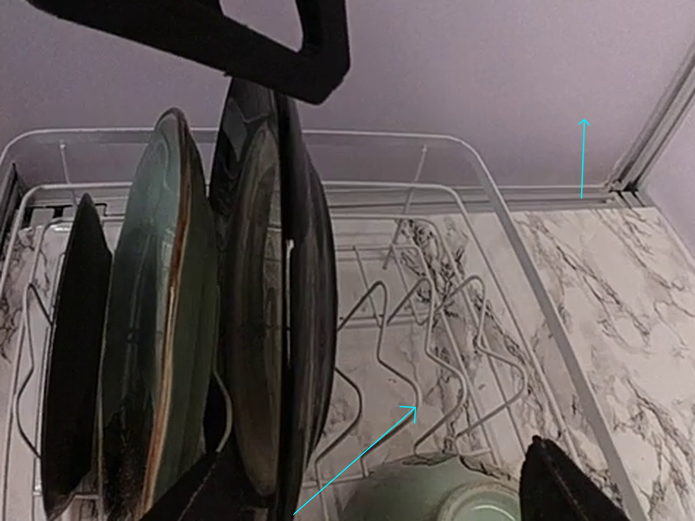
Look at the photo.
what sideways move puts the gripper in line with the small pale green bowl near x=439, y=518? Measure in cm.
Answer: Right 3.2 cm.
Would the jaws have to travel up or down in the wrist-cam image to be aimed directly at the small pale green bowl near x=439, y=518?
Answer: Down.
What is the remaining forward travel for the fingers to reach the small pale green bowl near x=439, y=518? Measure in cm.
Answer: Around 5.9 cm.
